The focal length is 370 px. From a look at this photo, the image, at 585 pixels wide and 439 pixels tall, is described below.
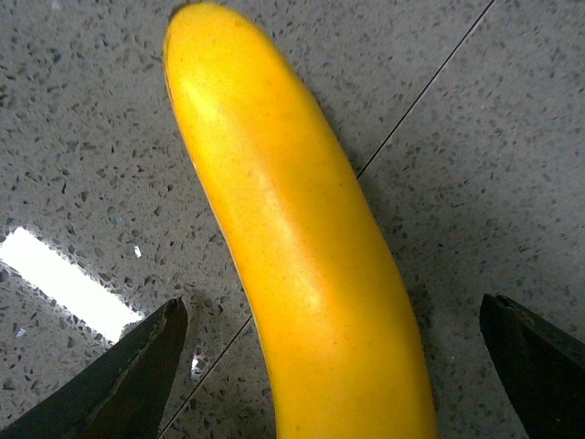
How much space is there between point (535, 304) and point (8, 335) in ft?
0.540

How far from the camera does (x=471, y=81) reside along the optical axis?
0.425 ft

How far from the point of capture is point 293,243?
78mm

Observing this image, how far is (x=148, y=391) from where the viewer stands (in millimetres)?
79

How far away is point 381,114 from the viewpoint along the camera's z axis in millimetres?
123

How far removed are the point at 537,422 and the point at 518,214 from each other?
2.75 inches

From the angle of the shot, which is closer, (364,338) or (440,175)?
(364,338)

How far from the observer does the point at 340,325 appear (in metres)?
0.075

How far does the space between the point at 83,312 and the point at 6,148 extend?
0.181 feet

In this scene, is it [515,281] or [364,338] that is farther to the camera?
[515,281]

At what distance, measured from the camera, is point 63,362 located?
0.104 m

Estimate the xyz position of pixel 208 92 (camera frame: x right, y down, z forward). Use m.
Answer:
(-0.019, -0.030, 0.083)

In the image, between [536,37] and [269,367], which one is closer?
[269,367]

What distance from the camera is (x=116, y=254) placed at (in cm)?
10.9

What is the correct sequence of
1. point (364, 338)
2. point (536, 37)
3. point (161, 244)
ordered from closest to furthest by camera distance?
point (364, 338) → point (161, 244) → point (536, 37)

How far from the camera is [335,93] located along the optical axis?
0.122 meters

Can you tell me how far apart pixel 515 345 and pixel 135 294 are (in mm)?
103

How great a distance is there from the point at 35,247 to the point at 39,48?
0.063m

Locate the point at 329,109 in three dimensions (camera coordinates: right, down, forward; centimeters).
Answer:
(1.2, -3.8, 12.1)

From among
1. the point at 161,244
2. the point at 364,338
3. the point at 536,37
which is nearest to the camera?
the point at 364,338

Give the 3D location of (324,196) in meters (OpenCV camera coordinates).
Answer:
(0.007, -0.006, 0.080)

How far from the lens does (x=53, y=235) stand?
0.353 feet
